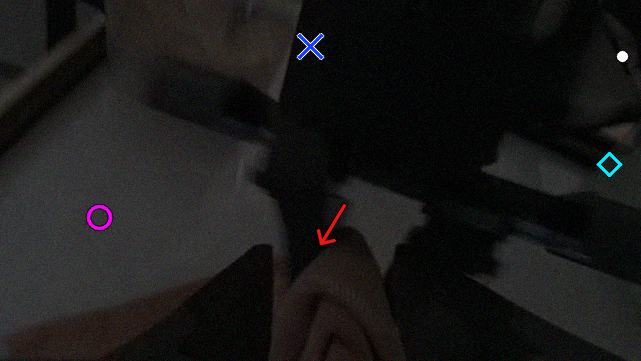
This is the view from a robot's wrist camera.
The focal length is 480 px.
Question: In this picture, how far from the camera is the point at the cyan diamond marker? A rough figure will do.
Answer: Estimated at 61 cm.

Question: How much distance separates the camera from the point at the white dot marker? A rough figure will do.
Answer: Somewhere near 362 cm.

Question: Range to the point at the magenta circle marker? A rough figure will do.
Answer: Depth: 35 cm.

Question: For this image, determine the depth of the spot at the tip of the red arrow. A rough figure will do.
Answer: Estimated at 16 cm.

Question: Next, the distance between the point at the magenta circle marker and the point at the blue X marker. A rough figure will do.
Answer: Approximately 27 cm.

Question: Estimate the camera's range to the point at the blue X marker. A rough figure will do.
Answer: Its depth is about 15 cm.

